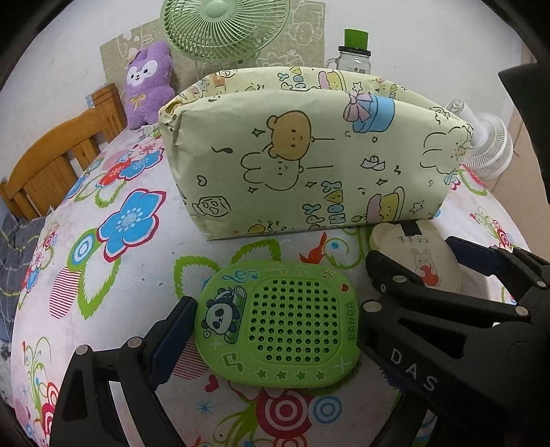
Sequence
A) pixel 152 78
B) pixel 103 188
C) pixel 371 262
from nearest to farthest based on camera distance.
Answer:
pixel 371 262
pixel 103 188
pixel 152 78

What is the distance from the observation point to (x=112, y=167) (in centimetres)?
25.3

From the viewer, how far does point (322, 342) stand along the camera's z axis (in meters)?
0.097

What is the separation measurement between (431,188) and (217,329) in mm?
168

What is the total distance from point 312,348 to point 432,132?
0.136m

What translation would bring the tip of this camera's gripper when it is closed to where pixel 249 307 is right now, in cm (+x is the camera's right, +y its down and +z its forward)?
(-1.5, 0.1, -2.1)

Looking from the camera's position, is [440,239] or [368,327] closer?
[368,327]

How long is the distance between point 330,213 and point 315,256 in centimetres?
3.0

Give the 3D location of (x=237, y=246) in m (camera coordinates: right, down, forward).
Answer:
(-0.028, 0.004, 0.147)

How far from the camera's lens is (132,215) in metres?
0.175

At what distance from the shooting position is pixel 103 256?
14.4cm

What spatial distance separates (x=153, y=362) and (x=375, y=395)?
110mm

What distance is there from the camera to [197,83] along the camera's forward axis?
12.2 cm

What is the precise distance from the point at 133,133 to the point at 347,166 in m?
0.484

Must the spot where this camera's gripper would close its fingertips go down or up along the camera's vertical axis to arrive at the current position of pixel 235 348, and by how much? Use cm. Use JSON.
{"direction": "down", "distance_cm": 1.9}

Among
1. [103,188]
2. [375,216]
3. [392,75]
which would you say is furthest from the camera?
[392,75]

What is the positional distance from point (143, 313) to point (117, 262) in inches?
2.34

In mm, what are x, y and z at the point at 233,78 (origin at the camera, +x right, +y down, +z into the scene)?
(-45, -168, 169)

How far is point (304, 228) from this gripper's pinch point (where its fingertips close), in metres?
0.050

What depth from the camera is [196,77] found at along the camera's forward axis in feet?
1.263

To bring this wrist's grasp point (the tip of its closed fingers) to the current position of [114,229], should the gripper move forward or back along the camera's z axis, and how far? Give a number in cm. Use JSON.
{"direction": "forward", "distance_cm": 3.3}

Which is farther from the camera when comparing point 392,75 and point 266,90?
point 392,75

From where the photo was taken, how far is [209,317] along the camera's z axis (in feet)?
0.343

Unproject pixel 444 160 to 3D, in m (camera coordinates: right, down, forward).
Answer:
(0.111, -0.053, 0.100)

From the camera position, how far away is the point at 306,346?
0.314 ft

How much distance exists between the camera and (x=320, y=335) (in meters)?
0.099

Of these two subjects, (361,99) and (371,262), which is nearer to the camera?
(361,99)
